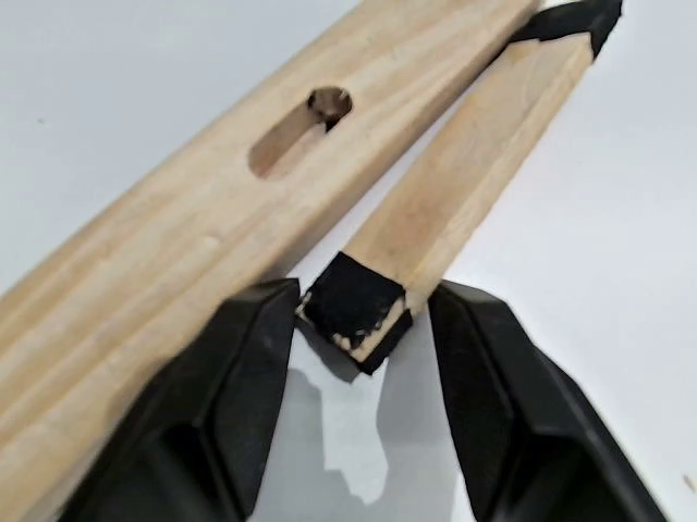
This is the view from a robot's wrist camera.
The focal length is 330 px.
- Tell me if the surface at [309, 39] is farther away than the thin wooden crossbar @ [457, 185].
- Yes
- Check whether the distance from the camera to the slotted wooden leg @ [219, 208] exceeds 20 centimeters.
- No
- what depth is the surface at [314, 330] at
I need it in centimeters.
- ~9.1 centimeters
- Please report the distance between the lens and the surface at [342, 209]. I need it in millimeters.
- ~107 millimeters
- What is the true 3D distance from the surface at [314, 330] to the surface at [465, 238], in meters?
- ~0.051 meters
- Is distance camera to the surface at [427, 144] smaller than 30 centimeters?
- Yes
